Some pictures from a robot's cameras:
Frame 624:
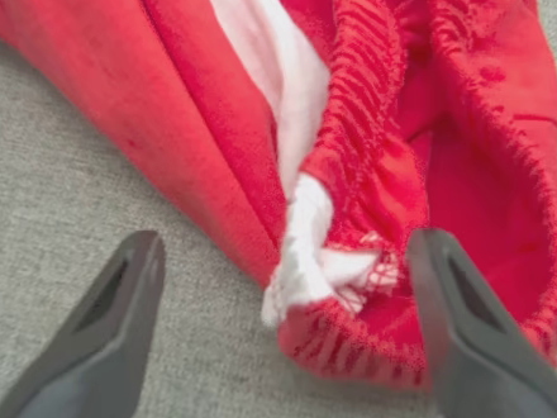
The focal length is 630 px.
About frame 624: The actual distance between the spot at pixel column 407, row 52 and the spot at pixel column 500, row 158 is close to 3.0 cm.
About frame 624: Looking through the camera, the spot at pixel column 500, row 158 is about 12.5 cm away.
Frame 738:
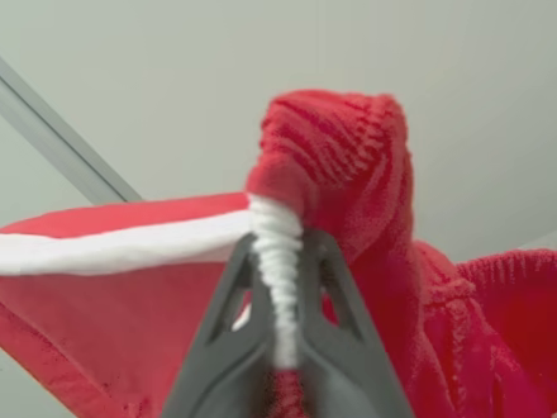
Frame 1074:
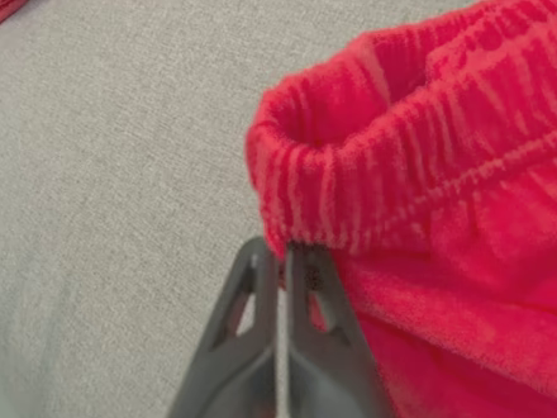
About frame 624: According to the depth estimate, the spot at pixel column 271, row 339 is 12.4 cm from the camera.
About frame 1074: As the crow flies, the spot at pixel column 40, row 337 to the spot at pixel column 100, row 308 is 4.4 cm.
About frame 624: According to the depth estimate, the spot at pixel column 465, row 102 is 12.7 cm from the camera.
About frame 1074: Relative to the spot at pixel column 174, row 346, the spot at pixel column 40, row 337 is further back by 5.5 cm.
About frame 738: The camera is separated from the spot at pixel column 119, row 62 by 75.6 cm.
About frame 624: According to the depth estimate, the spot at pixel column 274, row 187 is 12.0 cm from the camera.
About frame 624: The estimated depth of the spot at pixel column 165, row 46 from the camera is 12.3 cm.
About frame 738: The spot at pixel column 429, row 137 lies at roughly 70.9 cm from the camera.
